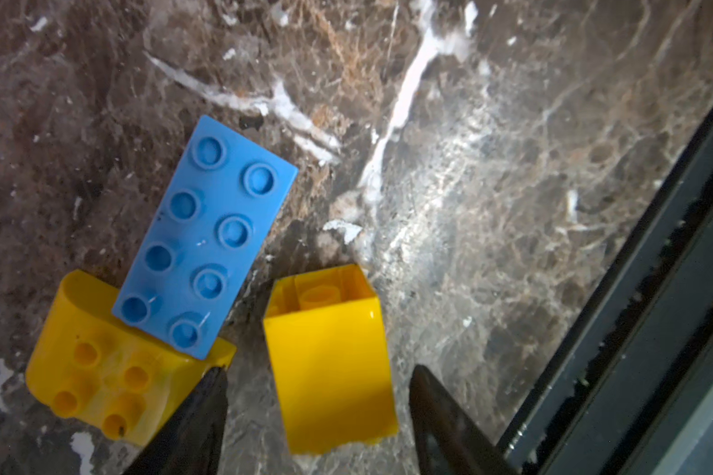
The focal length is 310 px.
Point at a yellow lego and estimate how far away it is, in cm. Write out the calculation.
Pixel: (321, 322)
Endpoints: (273, 371), (386, 349)
Size in pixels = sqrt((386 - 273)^2 + (371 - 349)^2) = 115 px
Physical size ≈ 3.2 cm
Distance = focal length * physical size / size in pixels = 310 * 3.2 / 115 = 8.6 cm
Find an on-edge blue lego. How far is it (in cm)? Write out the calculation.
Pixel: (230, 185)
Endpoints: (154, 336), (251, 141)
Size in pixels = sqrt((251 - 154)^2 + (336 - 141)^2) = 218 px
Physical size ≈ 6.3 cm
Distance = focal length * physical size / size in pixels = 310 * 6.3 / 218 = 9.0 cm
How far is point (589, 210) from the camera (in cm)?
11.4
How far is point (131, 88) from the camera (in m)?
0.106
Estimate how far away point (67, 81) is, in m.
0.105
